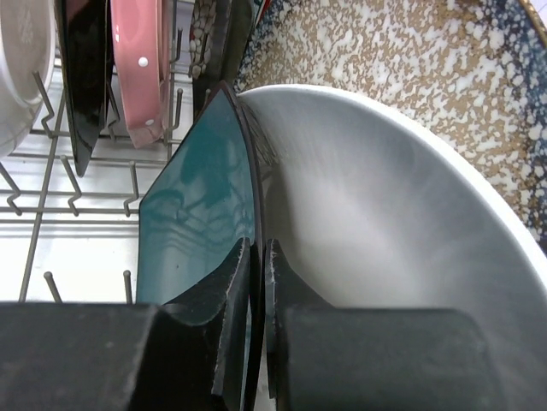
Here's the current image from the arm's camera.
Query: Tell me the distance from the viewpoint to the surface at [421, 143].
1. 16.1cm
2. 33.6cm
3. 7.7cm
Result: 3. 7.7cm
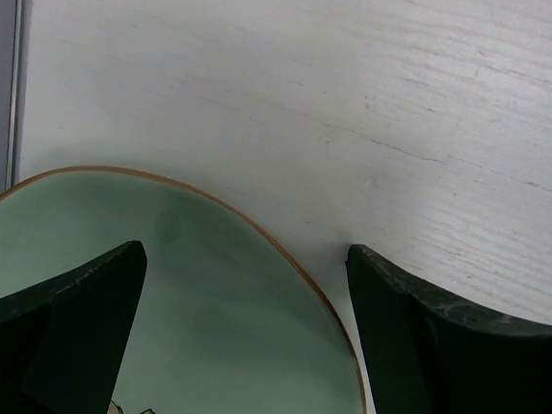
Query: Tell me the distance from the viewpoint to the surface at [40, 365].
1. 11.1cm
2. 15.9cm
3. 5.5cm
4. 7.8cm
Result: 4. 7.8cm
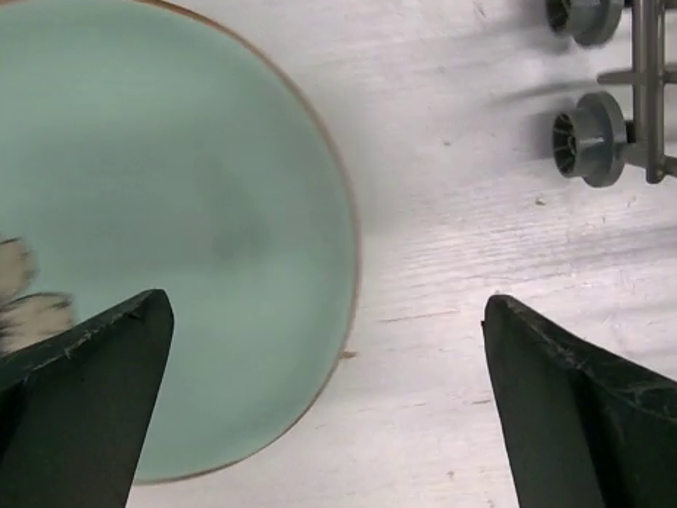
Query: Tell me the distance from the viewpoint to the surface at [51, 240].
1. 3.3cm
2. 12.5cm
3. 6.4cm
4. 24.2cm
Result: 4. 24.2cm
